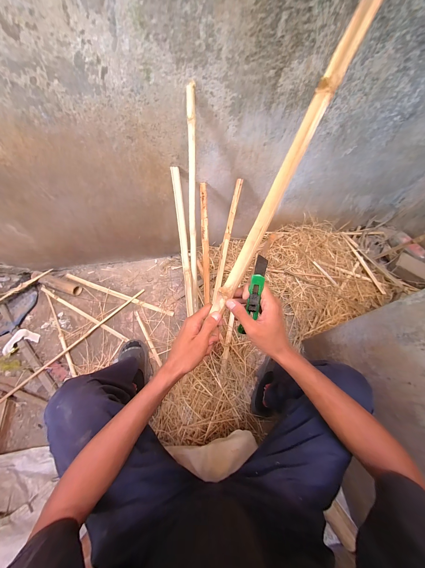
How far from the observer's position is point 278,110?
0.617 meters

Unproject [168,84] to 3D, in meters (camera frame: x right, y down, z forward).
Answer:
(-0.111, -0.497, 0.516)

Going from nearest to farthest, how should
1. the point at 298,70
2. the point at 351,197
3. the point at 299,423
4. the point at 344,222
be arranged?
the point at 299,423 < the point at 298,70 < the point at 351,197 < the point at 344,222

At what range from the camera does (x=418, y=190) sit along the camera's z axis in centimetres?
103.0

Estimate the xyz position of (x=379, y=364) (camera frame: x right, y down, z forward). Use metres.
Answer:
(0.437, 0.211, 0.541)

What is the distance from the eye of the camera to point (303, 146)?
1.006 feet

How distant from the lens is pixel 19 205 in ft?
2.403

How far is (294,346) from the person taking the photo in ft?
3.089

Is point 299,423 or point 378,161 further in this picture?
point 378,161

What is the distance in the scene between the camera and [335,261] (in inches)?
41.70

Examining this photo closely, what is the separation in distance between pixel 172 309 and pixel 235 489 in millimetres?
700

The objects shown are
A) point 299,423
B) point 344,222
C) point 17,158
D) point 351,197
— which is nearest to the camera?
point 299,423

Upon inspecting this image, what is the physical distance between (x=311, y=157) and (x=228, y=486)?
1012 mm

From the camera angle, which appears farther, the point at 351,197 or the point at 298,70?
the point at 351,197

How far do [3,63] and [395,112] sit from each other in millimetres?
1074

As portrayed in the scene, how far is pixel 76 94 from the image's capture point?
50.2 centimetres

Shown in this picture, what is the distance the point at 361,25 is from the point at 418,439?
0.751 meters

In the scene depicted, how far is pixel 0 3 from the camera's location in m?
0.373

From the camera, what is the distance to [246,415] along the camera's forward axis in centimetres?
82.4

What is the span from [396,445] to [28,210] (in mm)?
1190

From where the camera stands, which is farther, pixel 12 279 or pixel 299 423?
pixel 12 279

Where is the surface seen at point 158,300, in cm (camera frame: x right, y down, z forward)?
(-27.7, 8.3, 105.2)

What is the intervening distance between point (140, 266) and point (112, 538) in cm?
97.0
